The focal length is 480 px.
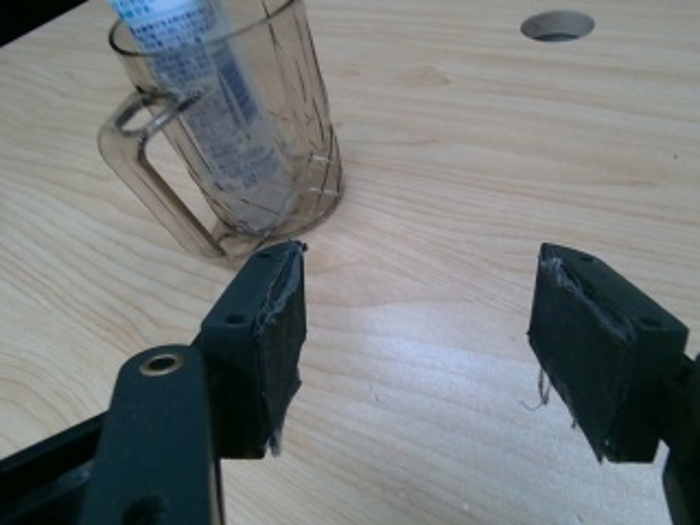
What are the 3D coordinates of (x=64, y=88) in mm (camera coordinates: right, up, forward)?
(-244, 150, 422)

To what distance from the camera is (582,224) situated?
206mm

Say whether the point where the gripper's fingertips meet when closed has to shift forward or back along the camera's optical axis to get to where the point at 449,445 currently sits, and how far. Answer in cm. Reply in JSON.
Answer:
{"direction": "forward", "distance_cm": 4.7}

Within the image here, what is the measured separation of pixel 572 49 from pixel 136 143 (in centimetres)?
27.7

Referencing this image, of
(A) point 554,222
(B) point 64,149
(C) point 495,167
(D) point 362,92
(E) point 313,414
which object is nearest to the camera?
(E) point 313,414

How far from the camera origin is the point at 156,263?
0.250 m

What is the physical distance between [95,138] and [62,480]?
1.120 feet

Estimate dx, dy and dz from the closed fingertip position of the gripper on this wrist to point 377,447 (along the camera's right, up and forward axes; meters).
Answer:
(-0.006, -0.057, 0.052)

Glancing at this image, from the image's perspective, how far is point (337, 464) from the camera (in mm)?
163

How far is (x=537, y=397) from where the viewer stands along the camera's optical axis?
162 mm

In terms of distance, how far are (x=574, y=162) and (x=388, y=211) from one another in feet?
0.318

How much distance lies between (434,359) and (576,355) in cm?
10.1

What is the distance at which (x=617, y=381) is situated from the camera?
0.070 metres

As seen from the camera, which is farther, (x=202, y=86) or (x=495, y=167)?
(x=495, y=167)

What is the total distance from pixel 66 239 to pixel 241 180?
0.136 metres

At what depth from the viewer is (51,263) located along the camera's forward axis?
26.8 cm

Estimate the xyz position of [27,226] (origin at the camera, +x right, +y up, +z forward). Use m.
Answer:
(-0.193, 0.022, 0.296)

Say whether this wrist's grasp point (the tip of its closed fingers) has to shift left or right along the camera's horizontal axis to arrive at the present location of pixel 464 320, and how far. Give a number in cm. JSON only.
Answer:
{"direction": "right", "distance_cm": 3.0}

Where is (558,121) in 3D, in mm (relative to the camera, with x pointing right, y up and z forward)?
(116, 78, 256)

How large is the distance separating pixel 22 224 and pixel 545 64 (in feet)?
1.114

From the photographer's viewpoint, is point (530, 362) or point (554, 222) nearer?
point (530, 362)

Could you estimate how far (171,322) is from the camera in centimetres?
22.1

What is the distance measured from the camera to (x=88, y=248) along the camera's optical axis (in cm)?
27.0

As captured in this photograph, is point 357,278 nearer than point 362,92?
Yes

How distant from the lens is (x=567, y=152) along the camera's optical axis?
23.9 cm

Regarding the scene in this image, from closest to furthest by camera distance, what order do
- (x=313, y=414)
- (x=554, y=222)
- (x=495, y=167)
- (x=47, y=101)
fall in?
(x=313, y=414), (x=554, y=222), (x=495, y=167), (x=47, y=101)

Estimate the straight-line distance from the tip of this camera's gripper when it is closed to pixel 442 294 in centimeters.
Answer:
9.0
